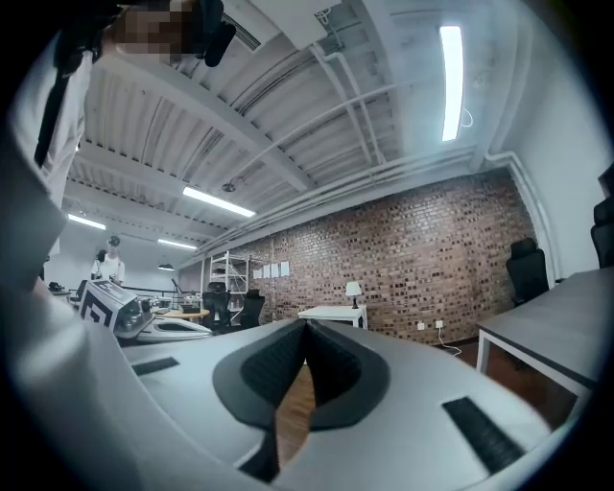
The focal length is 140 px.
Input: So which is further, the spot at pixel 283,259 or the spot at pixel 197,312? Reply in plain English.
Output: The spot at pixel 283,259 is the farther one.
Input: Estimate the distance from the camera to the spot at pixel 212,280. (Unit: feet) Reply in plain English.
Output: The camera is 12.2 ft from the spot at pixel 212,280.
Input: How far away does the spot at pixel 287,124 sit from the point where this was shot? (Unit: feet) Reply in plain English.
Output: About 4.6 ft from the camera.
